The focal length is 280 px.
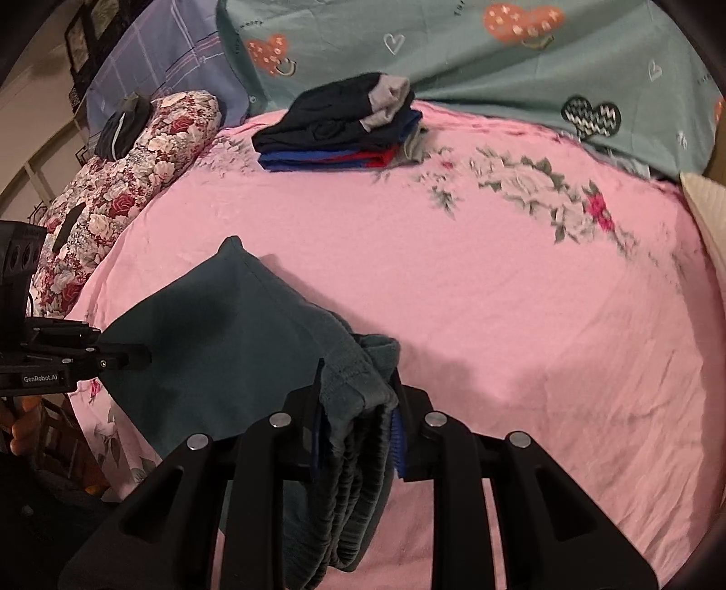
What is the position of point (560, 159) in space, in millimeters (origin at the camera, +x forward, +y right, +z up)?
(339, 344, 232)

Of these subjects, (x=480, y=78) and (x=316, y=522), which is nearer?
(x=316, y=522)

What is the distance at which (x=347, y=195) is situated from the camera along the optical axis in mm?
359

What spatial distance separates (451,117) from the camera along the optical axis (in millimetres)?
438

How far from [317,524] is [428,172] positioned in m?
0.404

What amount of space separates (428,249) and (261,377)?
19.8 cm

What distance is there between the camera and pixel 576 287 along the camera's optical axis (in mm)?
219

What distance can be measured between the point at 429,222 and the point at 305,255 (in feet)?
0.473

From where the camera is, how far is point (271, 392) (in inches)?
7.04

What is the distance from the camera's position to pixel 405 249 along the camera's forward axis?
282 millimetres

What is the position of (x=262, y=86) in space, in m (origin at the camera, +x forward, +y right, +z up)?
(0.602, -0.277, 0.606)

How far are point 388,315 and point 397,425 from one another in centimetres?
16.0

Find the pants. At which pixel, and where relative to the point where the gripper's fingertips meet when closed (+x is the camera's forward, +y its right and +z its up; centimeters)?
(226, 327), offset (8.1, -10.8, 1.1)

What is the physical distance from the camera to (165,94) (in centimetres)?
62.5

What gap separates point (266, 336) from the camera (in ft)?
0.646

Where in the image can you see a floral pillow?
[118,181]

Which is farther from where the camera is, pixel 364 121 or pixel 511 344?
pixel 364 121

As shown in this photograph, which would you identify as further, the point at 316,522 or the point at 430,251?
the point at 430,251

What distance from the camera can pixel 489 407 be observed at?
6.79 inches
